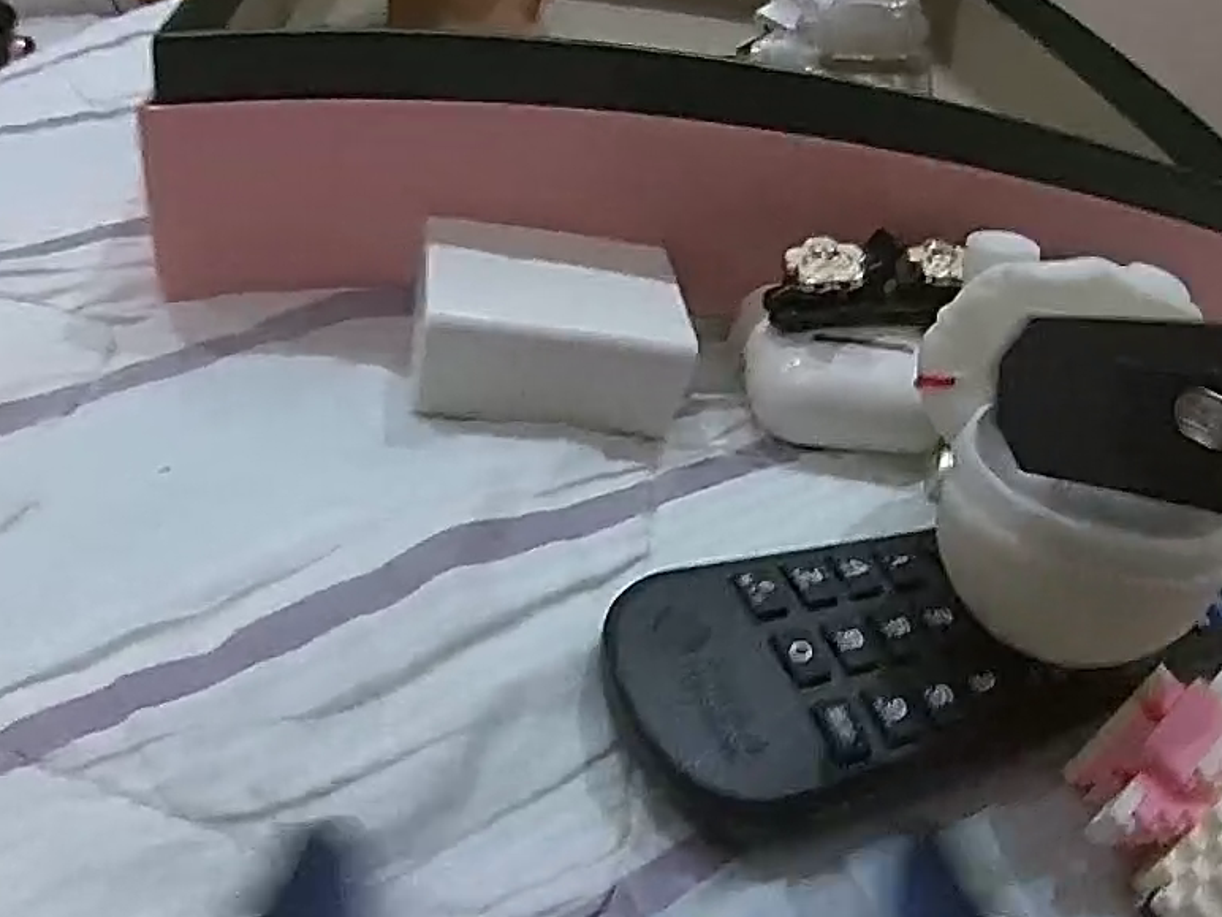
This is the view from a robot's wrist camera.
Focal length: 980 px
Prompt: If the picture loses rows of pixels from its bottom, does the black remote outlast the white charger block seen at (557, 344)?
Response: no

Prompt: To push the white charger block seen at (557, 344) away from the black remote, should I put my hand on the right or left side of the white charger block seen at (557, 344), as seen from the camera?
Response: right

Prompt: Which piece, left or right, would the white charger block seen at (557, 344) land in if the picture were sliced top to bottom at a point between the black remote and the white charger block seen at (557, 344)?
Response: left

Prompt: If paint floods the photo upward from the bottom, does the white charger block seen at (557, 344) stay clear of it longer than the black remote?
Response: yes

